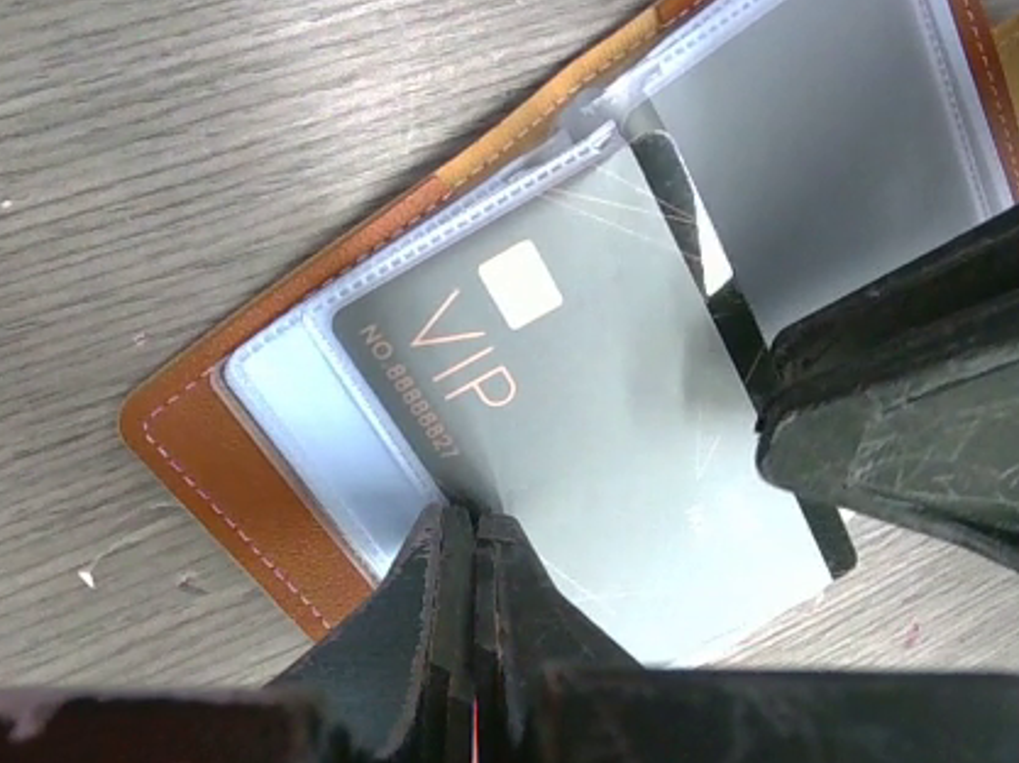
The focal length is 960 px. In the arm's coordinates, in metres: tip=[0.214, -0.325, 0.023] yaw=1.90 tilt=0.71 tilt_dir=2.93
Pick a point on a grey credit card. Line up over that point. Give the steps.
Grey credit card: pixel (546, 360)
Spot straight below the gripper: (443, 509)
Error right in the image ≈ 0.012 m
Error up in the image ≈ 0.028 m
Image right, in the arm's axes = (cos(yaw), sin(yaw)) = (cos(1.90), sin(1.90)) = (-0.323, 0.946)
Image up, in the arm's axes = (-sin(yaw), cos(yaw)) = (-0.946, -0.323)
Move = error right × image right + error up × image up = 0.012 × (-0.323, 0.946) + 0.028 × (-0.946, -0.323) = (-0.030, 0.002) m
Goal = tip + move = (0.214, -0.325) + (-0.030, 0.002) = (0.184, -0.323) m
Distance to move = √((-0.030)² + 0.002²) = 0.030 m
Already lined up (within 0.02 m)? 0.030 ≥ 0.02, so no
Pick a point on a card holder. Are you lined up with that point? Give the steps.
Card holder: pixel (199, 416)
Spot straight below the gripper: (443, 509)
Error right in the image ≈ -0.038 m
Error up in the image ≈ 0.021 m
Image right, in the arm's axes = (cos(yaw), sin(yaw)) = (cos(1.90), sin(1.90)) = (-0.323, 0.946)
Image up, in the arm's axes = (-sin(yaw), cos(yaw)) = (-0.946, -0.323)
Move = error right × image right + error up × image up = -0.038 × (-0.323, 0.946) + 0.021 × (-0.946, -0.323) = (-0.008, -0.043) m
Goal = tip + move = (0.214, -0.325) + (-0.008, -0.043) = (0.206, -0.368) m
Distance to move = √((-0.008)² + (-0.043)²) = 0.044 m
Lined up (within 0.02 m)? 0.044 ≥ 0.02, so no
